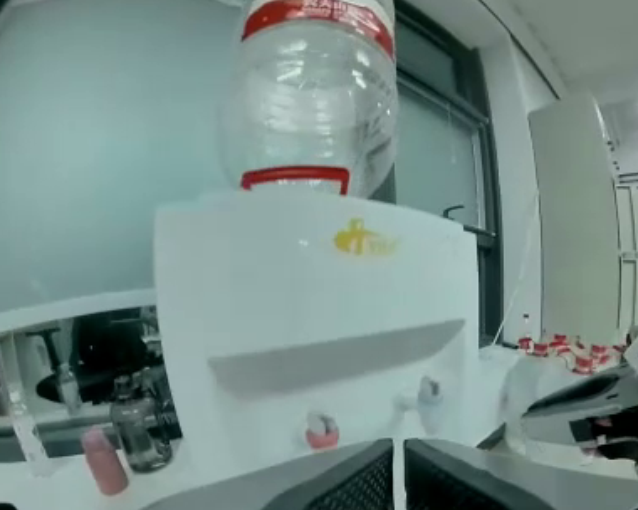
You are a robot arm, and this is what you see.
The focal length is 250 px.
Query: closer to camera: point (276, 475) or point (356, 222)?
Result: Point (276, 475)
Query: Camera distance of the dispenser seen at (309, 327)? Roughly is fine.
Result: ~168 millimetres
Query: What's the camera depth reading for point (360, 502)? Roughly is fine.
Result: ~60 millimetres
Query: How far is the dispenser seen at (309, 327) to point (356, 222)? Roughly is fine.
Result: ~84 millimetres
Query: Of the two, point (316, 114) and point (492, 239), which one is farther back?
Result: Point (492, 239)
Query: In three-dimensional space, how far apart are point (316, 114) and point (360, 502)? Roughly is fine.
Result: ~296 millimetres
